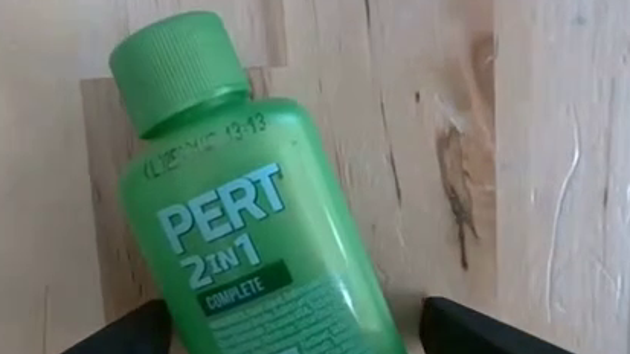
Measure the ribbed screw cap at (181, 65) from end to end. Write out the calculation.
True size ≈ 2.1 cm
Edges: (120, 92), (232, 43)
Apparent size = √((232 - 120)² + (92 - 43)²) = 122 px
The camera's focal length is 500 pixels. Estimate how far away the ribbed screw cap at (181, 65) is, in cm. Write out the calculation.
Depth = focal length × true size / apparent size = 500 × 2.1 / 122 = 8.6 cm
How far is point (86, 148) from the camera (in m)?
0.11
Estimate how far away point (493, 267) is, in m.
0.11
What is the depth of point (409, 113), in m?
0.10
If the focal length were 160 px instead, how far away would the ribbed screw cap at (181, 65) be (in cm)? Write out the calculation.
Depth = focal length × true size / apparent size = 160 × 2.1 / 122 = 2.8 cm
